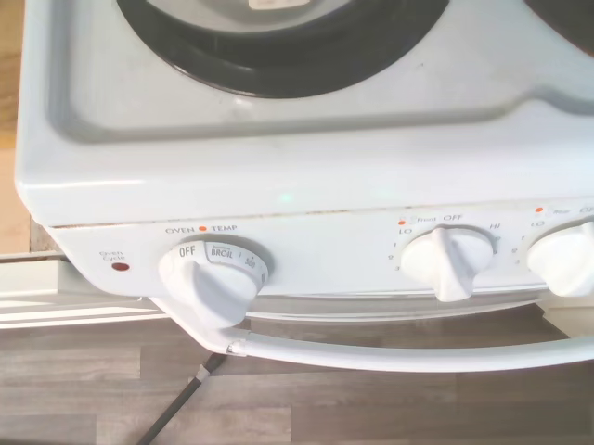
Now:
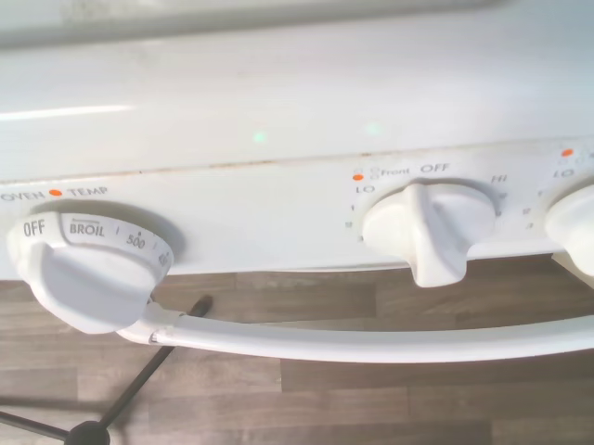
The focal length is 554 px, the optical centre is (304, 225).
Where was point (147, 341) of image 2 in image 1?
[224, 351]
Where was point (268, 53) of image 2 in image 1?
[353, 144]
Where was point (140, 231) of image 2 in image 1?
[253, 256]
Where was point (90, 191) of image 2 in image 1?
[225, 228]
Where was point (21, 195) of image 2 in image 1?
[179, 229]
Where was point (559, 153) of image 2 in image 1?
[534, 209]
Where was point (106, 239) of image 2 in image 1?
[233, 260]
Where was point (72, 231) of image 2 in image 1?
[213, 254]
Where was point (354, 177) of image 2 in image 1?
[399, 222]
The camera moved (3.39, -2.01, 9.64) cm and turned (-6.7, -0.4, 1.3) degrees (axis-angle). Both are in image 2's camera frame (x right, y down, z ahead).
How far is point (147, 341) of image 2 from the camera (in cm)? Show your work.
Same point in image 1: (224, 351)
Lens distortion: small
Without the rotation = (224, 351) rotated by (6.7, 0.4, -1.3) degrees = (232, 286)
Parallax in x = 232 - 147 = 85 px
Pixels from centre = 232 - 304 = -72 px
Depth = (focal length * move right - pixels from centre * move ahead) / parallax = (554 * 3.39 - (-72) * 9.64) / 85 = (1878.06 - (-694.08)) / 85 = 2572.14 / 85 = 30.3 cm
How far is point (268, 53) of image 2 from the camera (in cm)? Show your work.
Same point in image 1: (353, 144)
Lens distortion: small
Without the rotation = (353, 144) rotated by (6.7, 0.4, -1.3) degrees = (356, 75)
Parallax in x = 356 - 268 = 88 px
Pixels from centre = 356 - 304 = 52 px
Depth = (focal length * move right - pixels from centre * move ahead) / parallax = (554 * 3.39 - 52 * 9.64) / 88 = (1878.06 - 501.28) / 88 = 1376.78 / 88 = 15.6 cm
